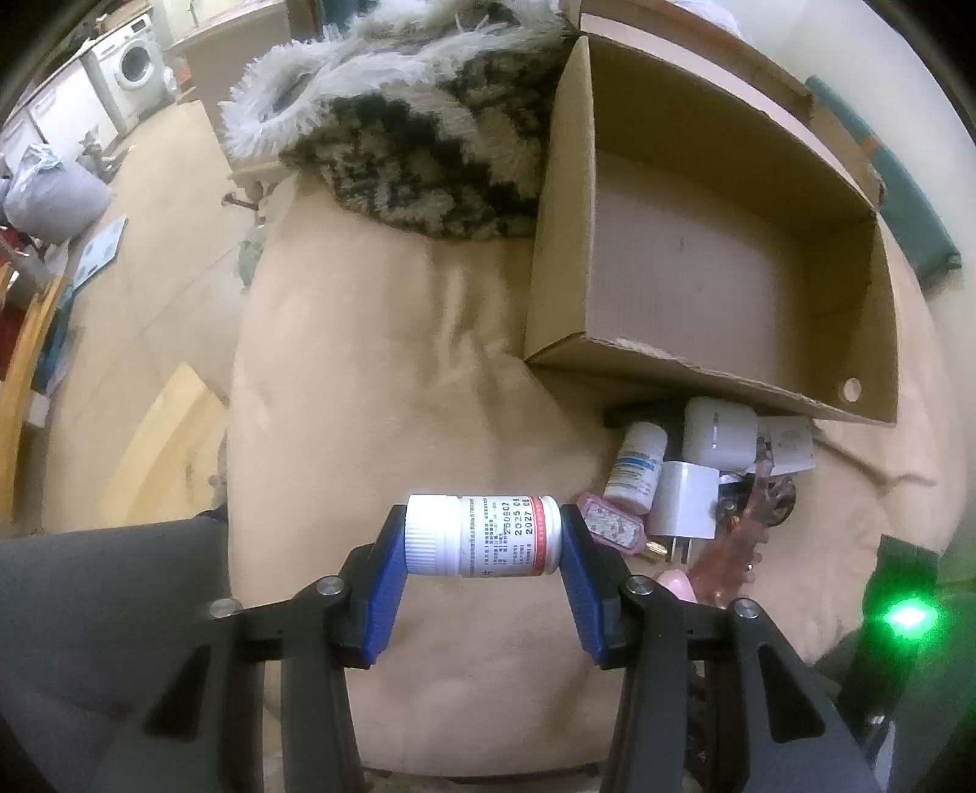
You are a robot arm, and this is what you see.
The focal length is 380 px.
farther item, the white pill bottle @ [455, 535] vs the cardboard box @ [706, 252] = the cardboard box
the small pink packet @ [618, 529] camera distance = 17.9 cm
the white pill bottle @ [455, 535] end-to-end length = 4.5 cm
